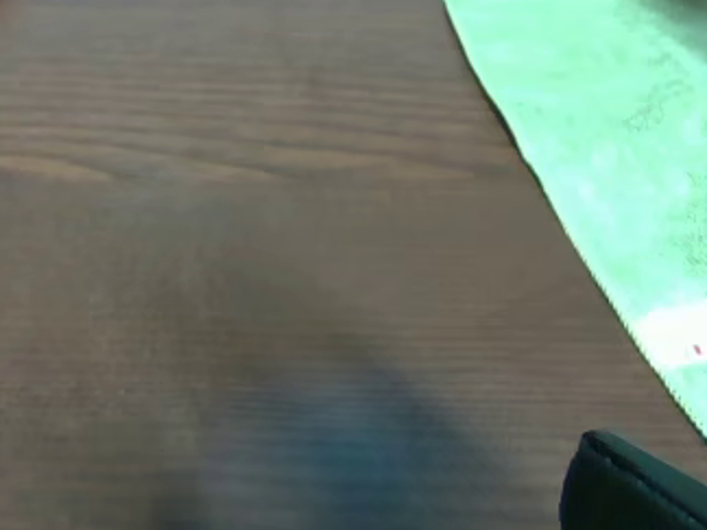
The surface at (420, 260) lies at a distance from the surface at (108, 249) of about 5 inches.
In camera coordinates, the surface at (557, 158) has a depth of 13 inches.
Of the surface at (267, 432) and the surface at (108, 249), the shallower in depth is the surface at (267, 432).
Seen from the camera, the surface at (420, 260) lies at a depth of 12 inches.
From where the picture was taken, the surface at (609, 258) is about 12 inches away.
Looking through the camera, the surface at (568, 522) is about 4 inches away.
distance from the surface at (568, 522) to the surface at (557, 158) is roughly 10 inches
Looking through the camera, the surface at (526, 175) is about 13 inches away.
